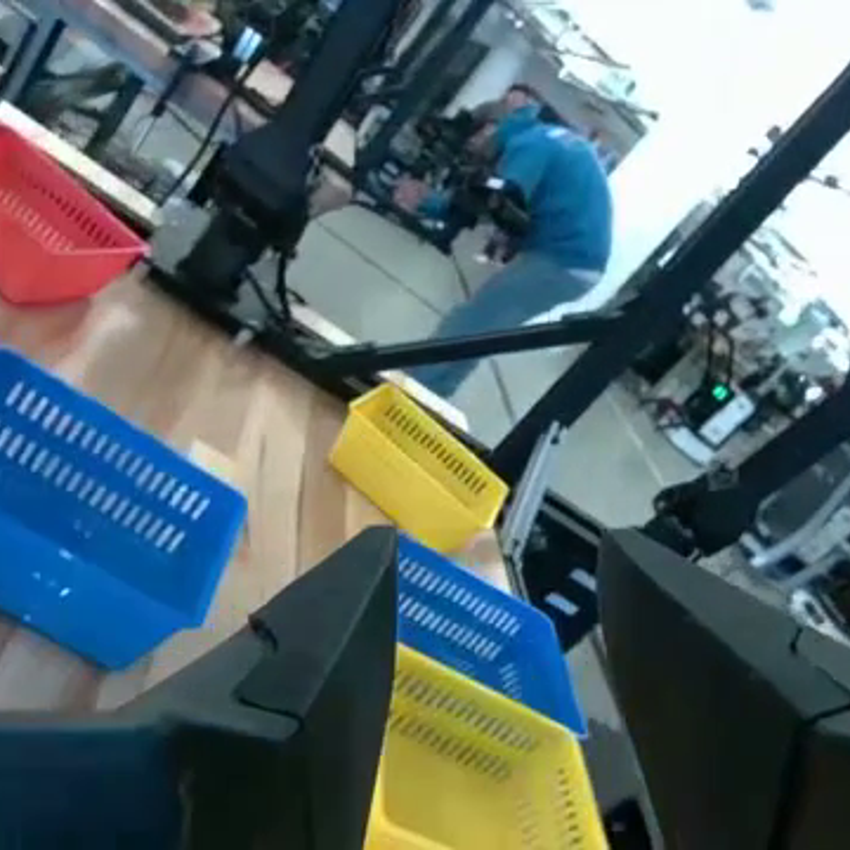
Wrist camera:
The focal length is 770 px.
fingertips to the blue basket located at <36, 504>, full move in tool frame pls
Left by 23.0 centimeters, then down by 12.1 centimeters, then forward by 27.5 centimeters
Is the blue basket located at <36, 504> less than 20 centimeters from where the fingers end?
No
